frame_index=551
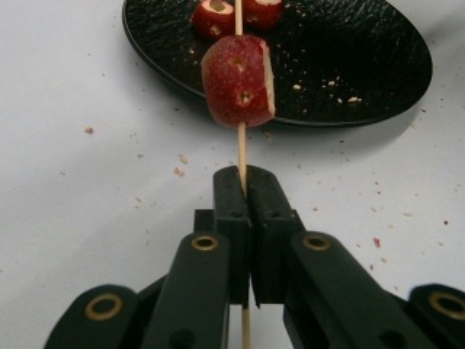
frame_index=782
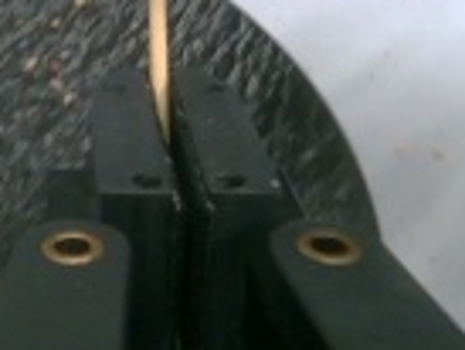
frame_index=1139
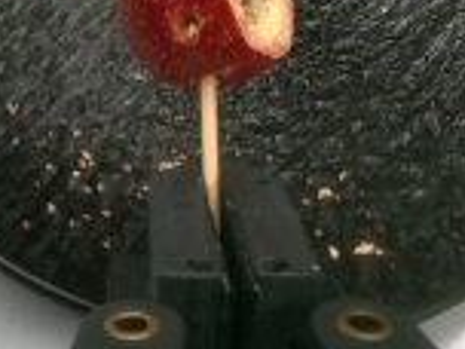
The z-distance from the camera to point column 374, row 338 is 7.1 centimetres.
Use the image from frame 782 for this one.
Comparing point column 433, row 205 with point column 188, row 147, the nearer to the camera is point column 188, row 147.
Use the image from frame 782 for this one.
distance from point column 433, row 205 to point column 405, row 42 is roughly 7.4 centimetres
